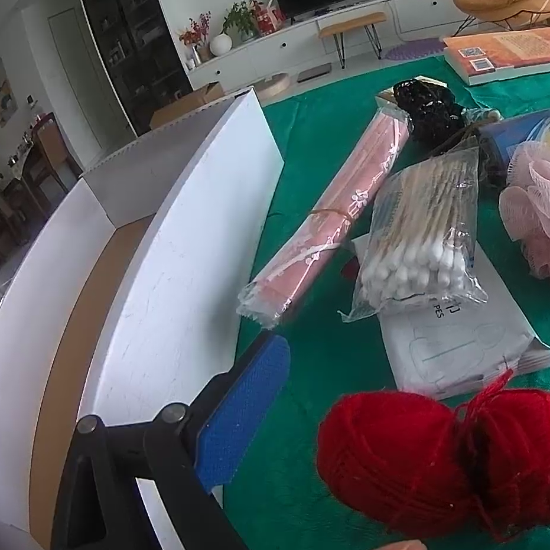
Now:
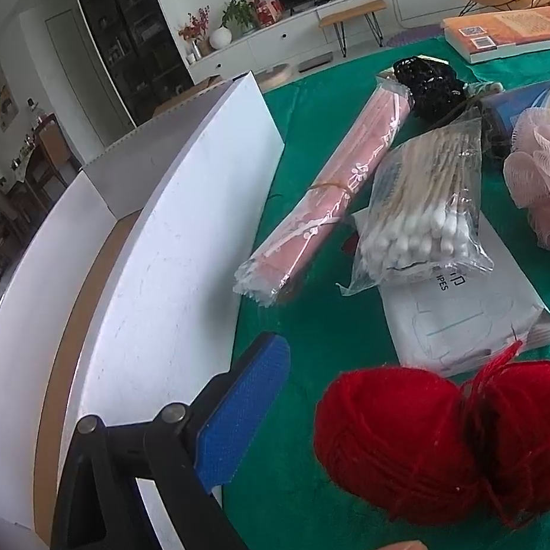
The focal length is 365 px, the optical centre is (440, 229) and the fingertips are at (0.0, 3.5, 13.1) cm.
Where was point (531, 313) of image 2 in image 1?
[522, 341]
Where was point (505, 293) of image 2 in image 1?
[497, 323]
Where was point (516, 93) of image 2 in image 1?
[513, 122]
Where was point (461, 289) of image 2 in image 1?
[456, 317]
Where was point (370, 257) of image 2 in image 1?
[370, 286]
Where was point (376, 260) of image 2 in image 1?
[376, 289]
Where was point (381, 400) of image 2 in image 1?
[380, 423]
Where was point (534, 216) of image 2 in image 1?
[527, 247]
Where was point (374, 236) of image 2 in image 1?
[375, 266]
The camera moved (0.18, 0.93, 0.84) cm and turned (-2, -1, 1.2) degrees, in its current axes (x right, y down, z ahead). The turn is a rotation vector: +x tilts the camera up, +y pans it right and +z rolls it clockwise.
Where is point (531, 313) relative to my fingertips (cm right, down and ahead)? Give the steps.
Same point in image 1: (522, 341)
Lens distortion: too large to triangulate
Estimated depth: about 16.7 cm
Right of the camera: about 4.3 cm
Down from the camera: about 4.0 cm
Offset = (right, down, depth) - fingertips = (4.3, 4.0, 16.7) - (0.0, 3.5, 13.1) = (4.3, 0.5, 3.6) cm
If I closed now, would that point be between the fingertips? no
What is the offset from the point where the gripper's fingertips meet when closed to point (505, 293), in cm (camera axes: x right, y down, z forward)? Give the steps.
Same point in image 1: (497, 323)
Lens distortion: small
With the camera's turn undone = (497, 323) rotated by (2, 1, -1.2) degrees = (505, 309)
Shift in y = 309 - 293 = 16 px
Pixels from centre = 309 - 229 = 80 px
Depth = (focal length * move down - pixels from centre * move ahead) / shift = (365 * 0.93 - 80 * 0.84) / 16 = (339.45 - 67.2) / 16 = 272.25 / 16 = 17.0 cm
Right of the camera = (x - centre x) * depth / focal length = (505 - 440) * 17.0 / 365 = 3.0 cm
Down from the camera = (y - centre y) * depth / focal length = (293 - 229) * 17.0 / 365 = 3.0 cm
Offset = (right, down, depth) - fingertips = (3.0, 3.0, 17.0) - (0.0, 3.5, 13.1) = (3.0, -0.5, 3.9) cm
If I closed now, would that point be between the fingertips? no
